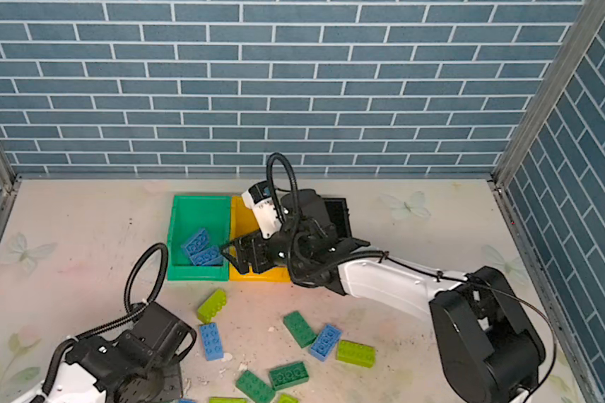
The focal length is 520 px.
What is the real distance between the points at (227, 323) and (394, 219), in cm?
45.3
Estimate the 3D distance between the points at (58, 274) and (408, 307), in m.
0.724
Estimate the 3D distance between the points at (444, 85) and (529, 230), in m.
0.400
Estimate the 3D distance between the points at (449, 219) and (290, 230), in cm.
55.4
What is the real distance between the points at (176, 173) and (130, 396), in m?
0.746
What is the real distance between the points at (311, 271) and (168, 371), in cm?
25.2
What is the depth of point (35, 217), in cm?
116.0
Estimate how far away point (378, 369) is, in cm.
93.3
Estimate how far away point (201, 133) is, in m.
1.176
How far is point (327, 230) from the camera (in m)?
0.779
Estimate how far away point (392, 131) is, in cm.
117.6
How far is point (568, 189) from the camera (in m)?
1.041
